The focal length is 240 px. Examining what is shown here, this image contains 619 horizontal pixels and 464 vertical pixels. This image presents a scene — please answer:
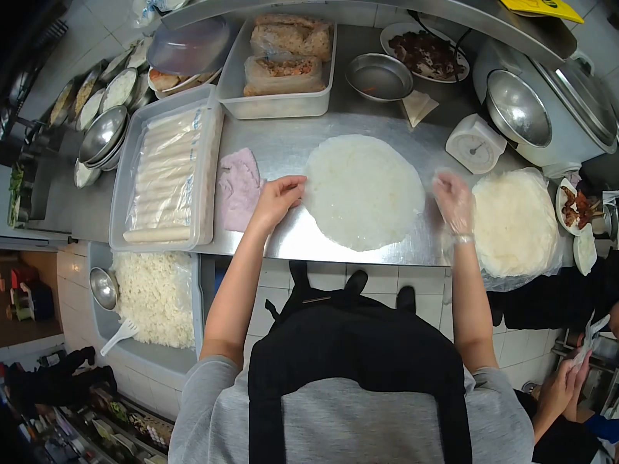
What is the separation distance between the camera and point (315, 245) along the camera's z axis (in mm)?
452

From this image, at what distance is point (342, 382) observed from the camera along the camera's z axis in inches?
7.43

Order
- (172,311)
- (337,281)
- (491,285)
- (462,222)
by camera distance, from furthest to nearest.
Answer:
1. (337,281)
2. (172,311)
3. (491,285)
4. (462,222)

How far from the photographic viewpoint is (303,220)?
46.6cm

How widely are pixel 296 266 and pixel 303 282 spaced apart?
107 mm

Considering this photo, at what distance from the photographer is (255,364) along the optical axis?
0.209m

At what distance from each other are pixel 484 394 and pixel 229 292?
362mm

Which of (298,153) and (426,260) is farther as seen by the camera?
(298,153)

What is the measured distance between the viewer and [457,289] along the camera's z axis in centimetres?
34.0

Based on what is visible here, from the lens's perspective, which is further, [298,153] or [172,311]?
[172,311]

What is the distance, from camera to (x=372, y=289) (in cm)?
118.7

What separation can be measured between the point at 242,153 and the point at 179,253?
0.443 m

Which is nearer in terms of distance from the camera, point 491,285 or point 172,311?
point 491,285

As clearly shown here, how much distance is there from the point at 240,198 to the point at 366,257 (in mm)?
274

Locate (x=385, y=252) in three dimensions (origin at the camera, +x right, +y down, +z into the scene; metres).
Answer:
(0.146, 0.038, 0.440)

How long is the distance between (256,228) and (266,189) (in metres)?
0.073

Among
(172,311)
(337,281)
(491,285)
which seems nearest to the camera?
(491,285)

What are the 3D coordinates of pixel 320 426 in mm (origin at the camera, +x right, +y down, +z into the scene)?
(4, 161, 148)

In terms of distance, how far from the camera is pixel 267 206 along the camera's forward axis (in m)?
0.383

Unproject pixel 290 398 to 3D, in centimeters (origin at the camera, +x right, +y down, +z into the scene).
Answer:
(-2.1, 14.8, 17.5)

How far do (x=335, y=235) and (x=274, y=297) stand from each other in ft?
3.123

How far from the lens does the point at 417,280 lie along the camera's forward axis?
1.191 m

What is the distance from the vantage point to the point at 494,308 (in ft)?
3.441
